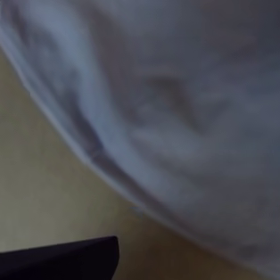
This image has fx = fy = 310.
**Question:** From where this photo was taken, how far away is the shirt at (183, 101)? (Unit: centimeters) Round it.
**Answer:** 19 centimeters.

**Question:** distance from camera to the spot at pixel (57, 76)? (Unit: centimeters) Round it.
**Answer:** 19 centimeters.

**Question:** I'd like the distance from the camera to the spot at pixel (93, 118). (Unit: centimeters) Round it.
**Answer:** 19 centimeters.

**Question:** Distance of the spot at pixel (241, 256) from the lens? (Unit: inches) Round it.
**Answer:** 8 inches.

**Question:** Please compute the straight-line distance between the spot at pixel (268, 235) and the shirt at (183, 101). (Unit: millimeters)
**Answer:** 111 millimeters.

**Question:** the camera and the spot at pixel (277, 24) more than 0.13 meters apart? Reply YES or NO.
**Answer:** YES.

